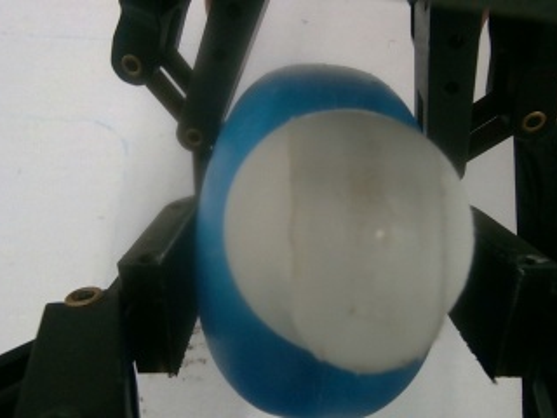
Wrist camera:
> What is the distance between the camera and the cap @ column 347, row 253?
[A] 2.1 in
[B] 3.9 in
A
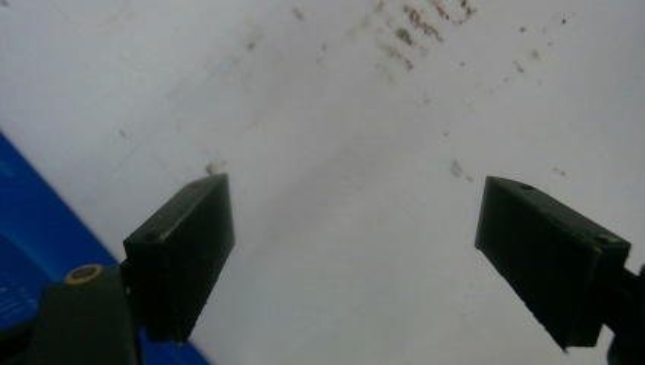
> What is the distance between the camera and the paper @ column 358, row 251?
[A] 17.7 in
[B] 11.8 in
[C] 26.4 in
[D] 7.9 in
D
